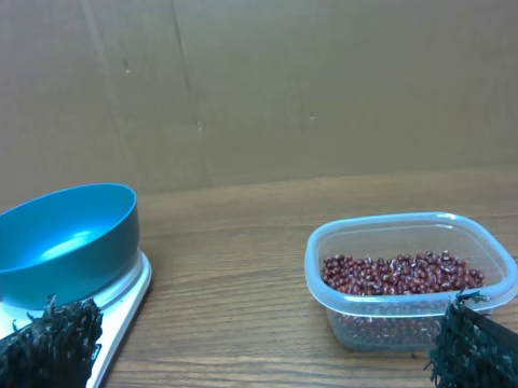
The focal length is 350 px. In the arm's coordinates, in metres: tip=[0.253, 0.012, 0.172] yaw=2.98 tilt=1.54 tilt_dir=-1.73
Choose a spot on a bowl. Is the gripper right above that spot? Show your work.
Bowl: pixel (49, 243)
Going straight down, the gripper lands: below the image
Gap right in the image ≈ -0.286 m
Gap up in the image ≈ 0.273 m
Image right, in the arm's axes = (cos(yaw), sin(yaw)) = (cos(2.98), sin(2.98)) = (-0.987, 0.161)
Image up, in the arm's axes = (-sin(yaw), cos(yaw)) = (-0.161, -0.987)
Move = gap right * image right + gap up * image up = -0.286 * (-0.987, 0.161) + 0.273 * (-0.161, -0.987) = (0.238, -0.315) m
Target = tip + move = (0.253, 0.012) + (0.238, -0.315) = (0.491, -0.303) m
Length of the move = sqrt(0.238^2 + (-0.315)^2) = 0.395 m
Lined up (within 0.02 m)? 0.395 >= 0.02, so no
